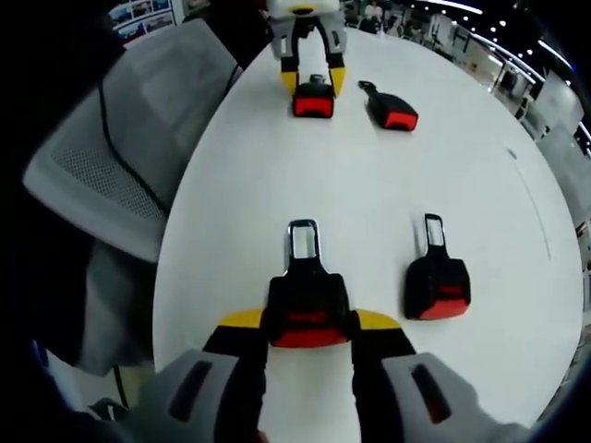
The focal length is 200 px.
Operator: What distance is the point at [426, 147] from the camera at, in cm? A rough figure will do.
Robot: It's about 20 centimetres away.
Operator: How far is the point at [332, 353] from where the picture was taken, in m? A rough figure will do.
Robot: Estimated at 0.11 metres.
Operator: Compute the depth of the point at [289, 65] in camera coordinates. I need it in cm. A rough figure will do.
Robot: 19 centimetres from the camera.
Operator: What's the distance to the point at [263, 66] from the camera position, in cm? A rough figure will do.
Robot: 32 centimetres.
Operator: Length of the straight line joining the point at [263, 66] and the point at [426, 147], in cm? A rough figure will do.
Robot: The distance is about 37 centimetres.
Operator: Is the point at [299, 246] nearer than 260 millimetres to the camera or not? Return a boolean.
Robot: true
